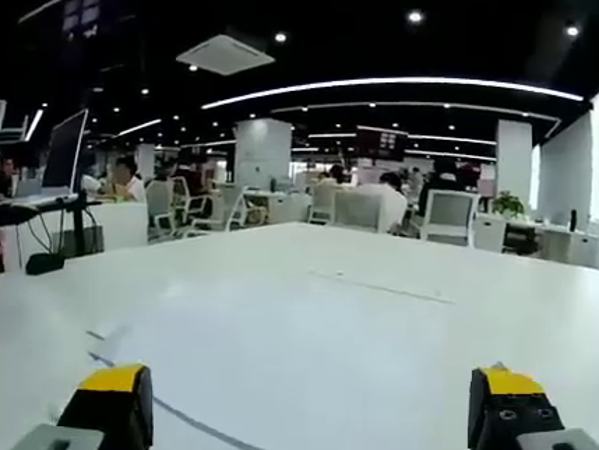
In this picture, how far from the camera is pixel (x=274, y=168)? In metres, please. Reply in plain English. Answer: The range from the camera to pixel (x=274, y=168) is 5.218 metres.
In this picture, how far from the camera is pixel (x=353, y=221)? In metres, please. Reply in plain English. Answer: The range from the camera to pixel (x=353, y=221) is 2.415 metres.
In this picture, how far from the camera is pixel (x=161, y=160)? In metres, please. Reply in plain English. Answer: The range from the camera to pixel (x=161, y=160) is 5.276 metres.
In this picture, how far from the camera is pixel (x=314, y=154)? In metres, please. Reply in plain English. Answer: The range from the camera to pixel (x=314, y=154) is 5.291 metres.
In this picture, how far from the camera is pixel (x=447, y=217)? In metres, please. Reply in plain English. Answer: The range from the camera to pixel (x=447, y=217) is 2.275 metres.
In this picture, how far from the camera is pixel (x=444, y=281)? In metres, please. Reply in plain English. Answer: The range from the camera to pixel (x=444, y=281) is 0.553 metres.
